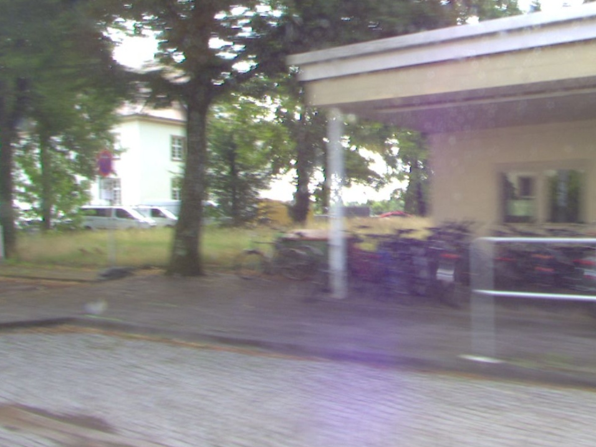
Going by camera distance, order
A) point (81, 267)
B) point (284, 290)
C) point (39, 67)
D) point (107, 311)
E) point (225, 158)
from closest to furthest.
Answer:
point (107, 311) < point (284, 290) < point (39, 67) < point (81, 267) < point (225, 158)

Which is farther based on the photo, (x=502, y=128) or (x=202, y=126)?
(x=202, y=126)

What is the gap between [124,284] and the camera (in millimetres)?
12789

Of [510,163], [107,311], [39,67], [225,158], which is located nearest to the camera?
[107,311]

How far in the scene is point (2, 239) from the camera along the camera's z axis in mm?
19982

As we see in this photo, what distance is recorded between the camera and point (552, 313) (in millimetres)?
7663

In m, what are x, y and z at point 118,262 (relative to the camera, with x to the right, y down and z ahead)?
(-4.54, 0.97, 16.97)

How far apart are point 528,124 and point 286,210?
4051 centimetres

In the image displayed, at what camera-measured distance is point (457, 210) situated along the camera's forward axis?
12.6 metres

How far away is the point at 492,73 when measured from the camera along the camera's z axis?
796 cm

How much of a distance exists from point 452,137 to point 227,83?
5239mm

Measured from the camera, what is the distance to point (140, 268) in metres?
16.5

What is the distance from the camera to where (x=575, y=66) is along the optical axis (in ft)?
23.8

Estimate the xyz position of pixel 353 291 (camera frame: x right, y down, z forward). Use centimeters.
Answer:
(97, 112, 1055)

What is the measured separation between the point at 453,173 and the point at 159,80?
6344 mm

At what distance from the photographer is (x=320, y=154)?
4045cm

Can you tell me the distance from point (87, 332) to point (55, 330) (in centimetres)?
74

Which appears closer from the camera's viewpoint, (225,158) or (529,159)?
(529,159)

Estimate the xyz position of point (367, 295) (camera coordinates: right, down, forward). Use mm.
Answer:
(1144, 1130, 9900)

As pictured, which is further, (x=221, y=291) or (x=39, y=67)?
(x=39, y=67)

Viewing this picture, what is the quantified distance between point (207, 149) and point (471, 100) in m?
7.04

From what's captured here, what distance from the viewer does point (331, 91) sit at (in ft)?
31.8

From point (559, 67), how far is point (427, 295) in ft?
13.3
